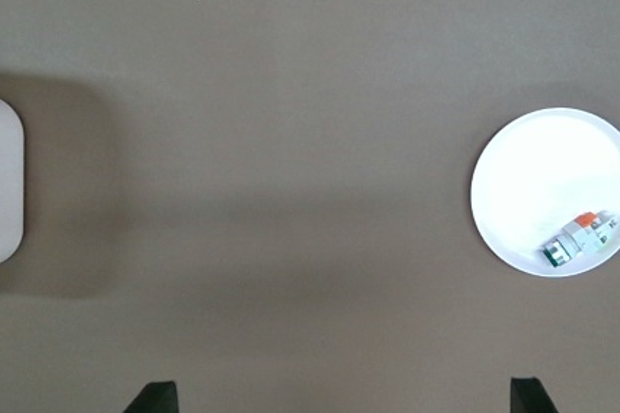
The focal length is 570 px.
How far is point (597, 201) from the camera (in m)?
0.620
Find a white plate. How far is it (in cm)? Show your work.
Pixel: (539, 170)
Edges: (557, 108), (557, 277)
Apparent size = 277 - 108 = 169 px
Actual size: about 18.5 cm
Distance = focal length * actual size / apparent size = 570 * 18.5 / 169 = 62.4 cm
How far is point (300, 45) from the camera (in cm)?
61.6
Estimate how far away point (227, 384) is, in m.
0.671
